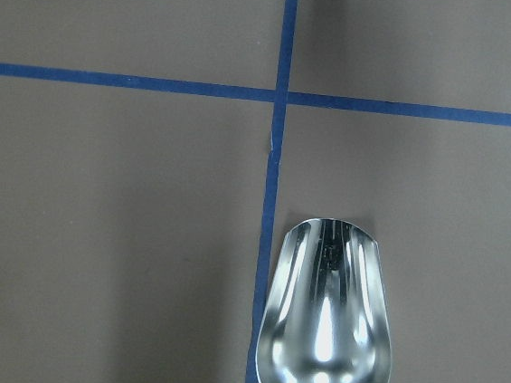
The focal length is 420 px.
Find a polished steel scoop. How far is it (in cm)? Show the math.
Location: (326, 335)
Opposite edges: (264, 312), (386, 312)
Span in pixels = 386 − 264 = 122 px
True span ≈ 9.2 cm
Depth = focal length × true span ÷ span in pixels = 420 × 9.2 ÷ 122 = 31.7 cm
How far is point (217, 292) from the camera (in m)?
0.34
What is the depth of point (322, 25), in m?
0.34
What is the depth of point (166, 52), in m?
0.34
